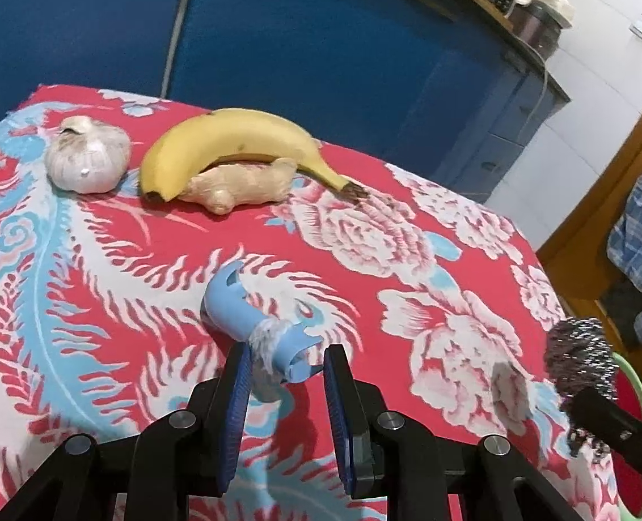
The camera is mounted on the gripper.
the surface at x=228, y=477 depth estimate - 0.072 m
the surface at x=180, y=181 distance to camera - 0.182 m
the surface at x=349, y=96 → the surface at x=228, y=477 length - 0.578 m
the surface at x=194, y=17 / the surface at x=308, y=17 distance - 0.155 m
